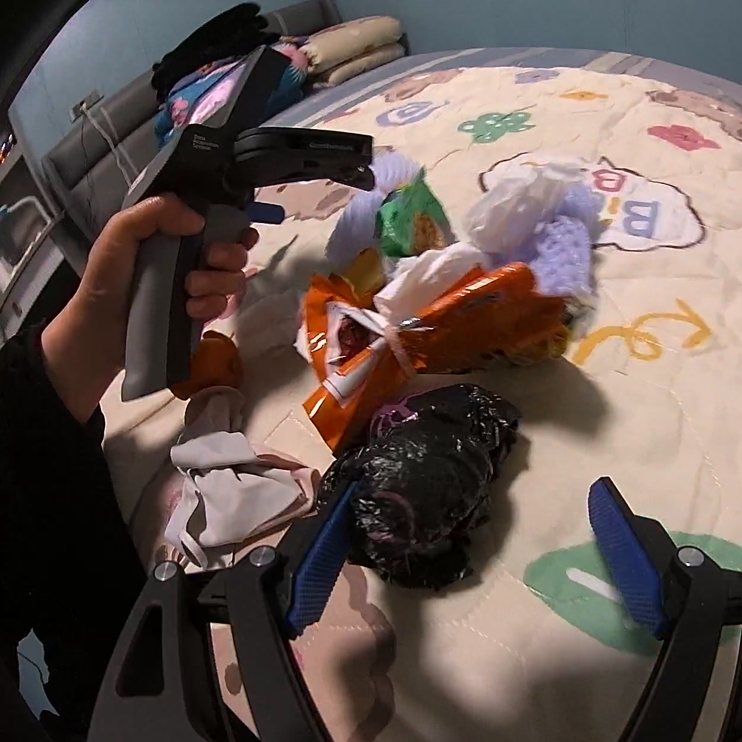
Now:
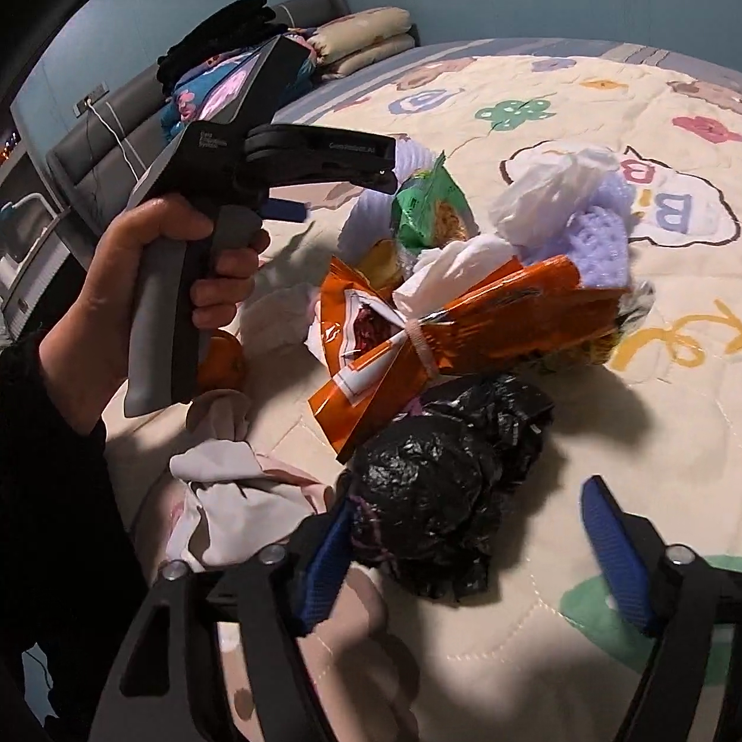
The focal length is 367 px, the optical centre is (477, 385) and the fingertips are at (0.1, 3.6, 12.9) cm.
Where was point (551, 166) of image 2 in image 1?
[518, 180]
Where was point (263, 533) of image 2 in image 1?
[256, 512]
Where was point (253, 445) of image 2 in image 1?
[248, 436]
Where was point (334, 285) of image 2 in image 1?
[317, 298]
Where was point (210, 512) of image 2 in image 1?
[207, 496]
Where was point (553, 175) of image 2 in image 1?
[519, 188]
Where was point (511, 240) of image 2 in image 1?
[483, 248]
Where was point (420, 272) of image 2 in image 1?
[399, 279]
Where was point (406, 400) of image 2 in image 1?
[388, 399]
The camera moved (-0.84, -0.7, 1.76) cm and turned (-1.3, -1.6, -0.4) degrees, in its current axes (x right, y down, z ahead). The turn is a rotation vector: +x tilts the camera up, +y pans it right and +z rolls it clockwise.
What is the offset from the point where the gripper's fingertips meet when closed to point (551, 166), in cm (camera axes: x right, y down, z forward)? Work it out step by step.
Match in image 1: (518, 180)
Lens distortion: too large to triangulate
Depth by eye: about 15.6 cm
Right of the camera: about 3.7 cm
Down from the camera: about -10.9 cm
From the fingertips = (right, down, depth) - fingertips = (3.7, -10.9, 15.6) - (0.1, 3.6, 12.9) = (3.6, -14.5, 2.7) cm
Between the fingers? no
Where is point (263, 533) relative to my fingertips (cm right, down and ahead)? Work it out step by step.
Match in image 1: (256, 512)
Lens distortion: too large to triangulate
Depth by eye: about 12.6 cm
Right of the camera: about -9.0 cm
Down from the camera: about 6.2 cm
From the fingertips = (right, down, depth) - fingertips = (-9.0, 6.2, 12.6) - (0.1, 3.6, 12.9) = (-9.1, 2.6, -0.3) cm
Between the fingers? no
